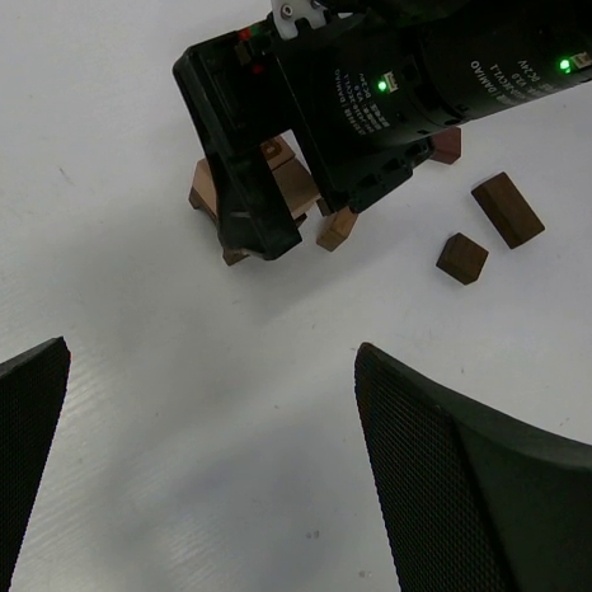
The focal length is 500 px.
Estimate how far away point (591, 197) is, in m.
0.446
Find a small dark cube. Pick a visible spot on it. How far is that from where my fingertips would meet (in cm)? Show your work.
Where the fingertips would meet: pixel (208, 349), depth ≈ 14.9 cm
Small dark cube: pixel (463, 258), depth ≈ 38.5 cm
Ahead = object depth - fingertip depth = 38.5 - 14.9 = 23.6 cm
Right of the fingertips ≈ 18.9 cm
Down from the fingertips ≈ -4.2 cm
Total distance = √(ahead² + right² + down²) = √(23.6² + 18.9² + (-4.2)²) = 30.5 cm
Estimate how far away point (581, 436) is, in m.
0.376
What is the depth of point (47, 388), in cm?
13.4
